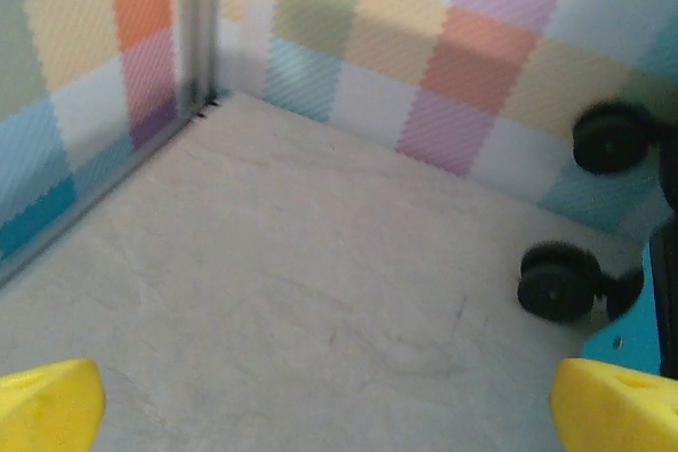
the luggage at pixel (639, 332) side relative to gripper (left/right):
Right
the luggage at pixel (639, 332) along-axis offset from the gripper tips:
6.0 inches
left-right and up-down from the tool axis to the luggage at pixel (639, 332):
7.9 inches right / 4.7 inches down
